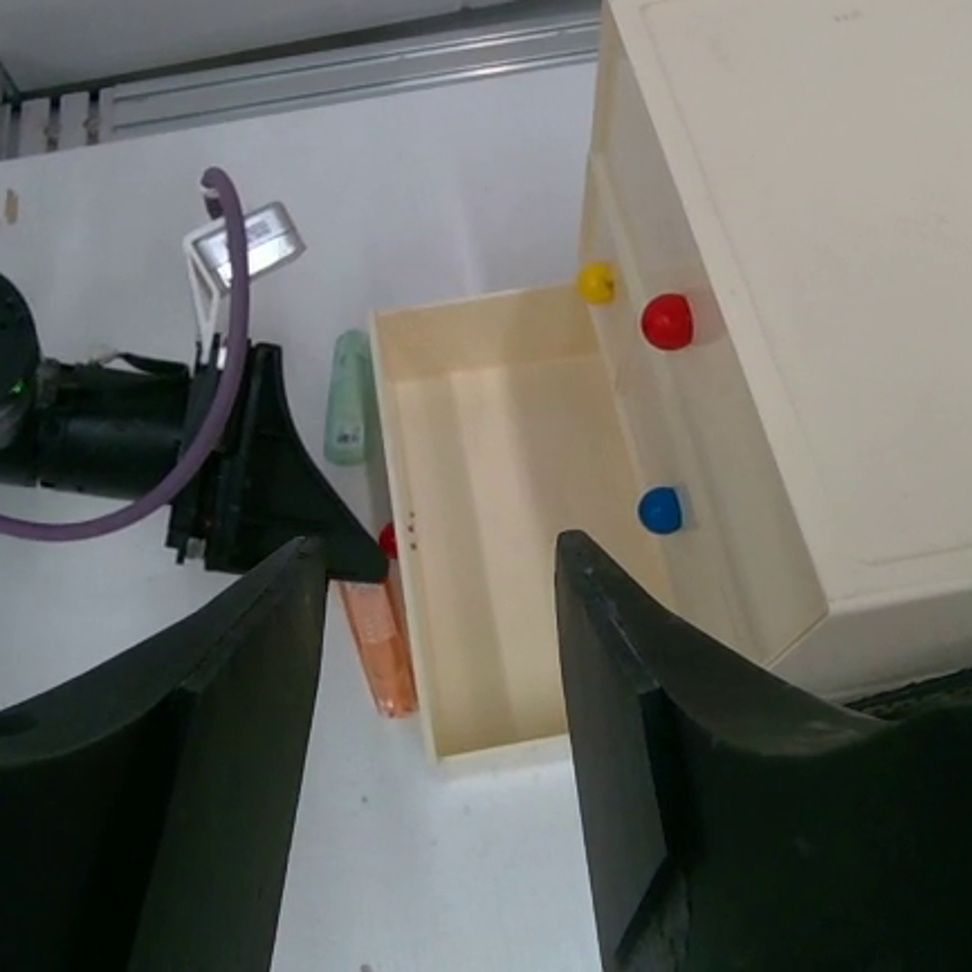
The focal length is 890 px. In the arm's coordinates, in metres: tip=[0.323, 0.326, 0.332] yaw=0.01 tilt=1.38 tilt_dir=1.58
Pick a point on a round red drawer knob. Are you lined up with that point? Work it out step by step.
Round red drawer knob: pixel (670, 326)
Where the gripper would land, going straight down: (466, 798)
Gap right in the picture ~ 0.070 m
Gap up in the picture ~ 0.117 m
Picture right, in the arm's axes = (cos(yaw), sin(yaw)) = (cos(0.01), sin(0.01)) = (1.000, 0.010)
Picture up, in the arm's axes = (-sin(yaw), cos(yaw)) = (-0.010, 1.000)
Move = gap right * picture right + gap up * picture up = 0.070 * (1.000, 0.010) + 0.117 * (-0.010, 1.000) = (0.069, 0.118) m
Target = tip + move = (0.323, 0.326) + (0.069, 0.118) = (0.392, 0.444) m
Length of the move = sqrt(0.069**2 + 0.118**2) = 0.137 m
Lined up (within 0.02 m)? 0.137 >= 0.02, so no
